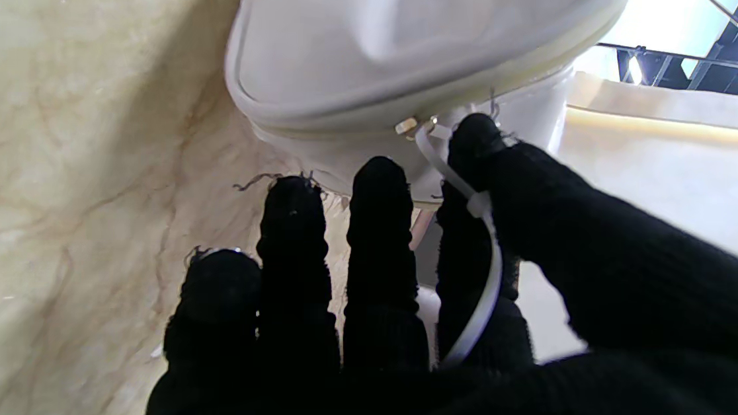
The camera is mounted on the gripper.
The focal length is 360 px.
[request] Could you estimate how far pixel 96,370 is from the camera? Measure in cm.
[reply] 15.9 centimeters.
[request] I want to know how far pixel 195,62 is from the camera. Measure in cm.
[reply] 16.5 centimeters.
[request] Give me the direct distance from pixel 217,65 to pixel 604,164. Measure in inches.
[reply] 36.7 inches.
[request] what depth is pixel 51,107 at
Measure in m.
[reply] 0.117 meters.
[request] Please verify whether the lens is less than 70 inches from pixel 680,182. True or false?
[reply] True.
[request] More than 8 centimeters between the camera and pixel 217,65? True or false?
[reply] True.
